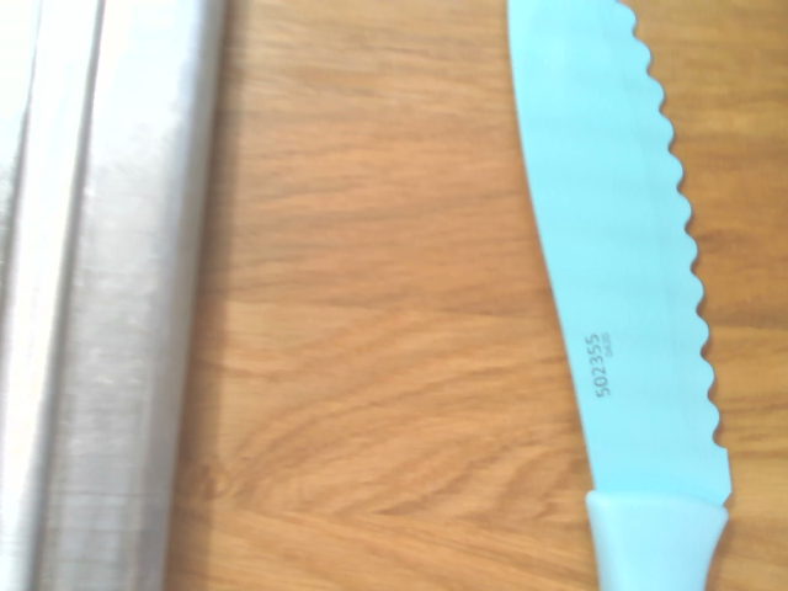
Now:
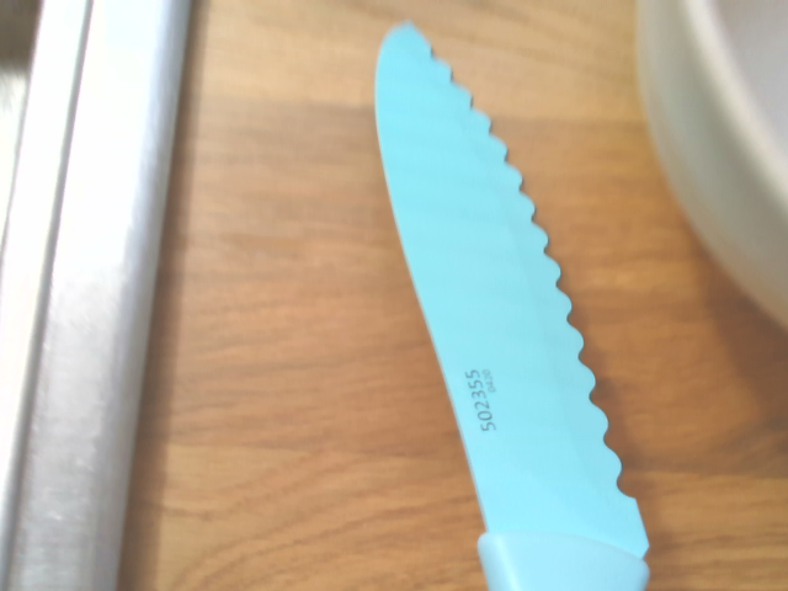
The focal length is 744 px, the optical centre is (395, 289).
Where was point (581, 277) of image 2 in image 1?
[695, 119]
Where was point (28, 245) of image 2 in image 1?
[65, 73]
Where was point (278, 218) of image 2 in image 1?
[347, 47]
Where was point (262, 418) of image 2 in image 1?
[334, 273]
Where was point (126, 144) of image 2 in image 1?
out of view
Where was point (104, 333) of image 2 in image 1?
[157, 174]
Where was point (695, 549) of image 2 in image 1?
out of view
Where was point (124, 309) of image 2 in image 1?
[179, 148]
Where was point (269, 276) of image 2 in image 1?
[337, 115]
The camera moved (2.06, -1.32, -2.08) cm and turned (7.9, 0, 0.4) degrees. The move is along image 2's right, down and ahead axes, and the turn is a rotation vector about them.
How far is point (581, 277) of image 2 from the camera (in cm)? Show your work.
Match in image 1: (695, 119)
Lens distortion: small
With the camera's turn undone = (695, 119) rotated by (-7.9, 0, -0.4) degrees = (688, 222)
Shift in x = 688 - 581 = 107 px
Pixels from centre = 688 - 395 = 293 px
Depth = (focal length * move right - pixels from centre * move ahead) / shift = (744 * 2.06 - 293 * (-2.08)) / 107 = (1532.64 - (-609.44)) / 107 = 2142.08 / 107 = 20.0 cm
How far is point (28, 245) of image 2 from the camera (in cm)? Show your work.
Match in image 1: (65, 73)
Lens distortion: small
With the camera's turn undone = (65, 73) rotated by (-7.9, 0, -0.4) degrees = (74, 183)
Shift in y = 183 - 245 = -62 px
Pixels from centre = 183 - 289 = -106 px
Depth = (focal length * move down - pixels from centre * move ahead) / shift = (744 * (-1.32) - (-106) * (-2.08)) / (-62) = (-982.08 - 220.48) / (-62) = -1202.56 / (-62) = 19.4 cm
